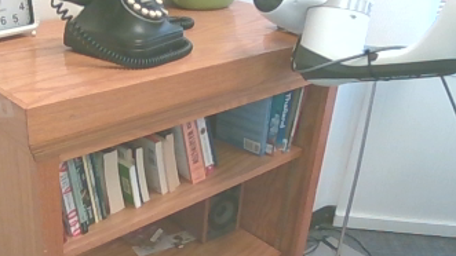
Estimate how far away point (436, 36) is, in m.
0.72
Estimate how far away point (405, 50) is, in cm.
75.7
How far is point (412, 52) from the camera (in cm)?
74.6
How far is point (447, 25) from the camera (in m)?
0.70
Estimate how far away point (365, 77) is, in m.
0.81
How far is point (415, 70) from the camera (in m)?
0.75
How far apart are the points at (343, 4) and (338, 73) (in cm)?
10.2
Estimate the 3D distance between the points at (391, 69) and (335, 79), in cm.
9.1
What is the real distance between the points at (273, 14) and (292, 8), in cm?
3.0
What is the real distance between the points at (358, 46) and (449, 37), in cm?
15.2
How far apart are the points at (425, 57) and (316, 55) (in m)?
0.16
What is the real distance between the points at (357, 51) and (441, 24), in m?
0.14
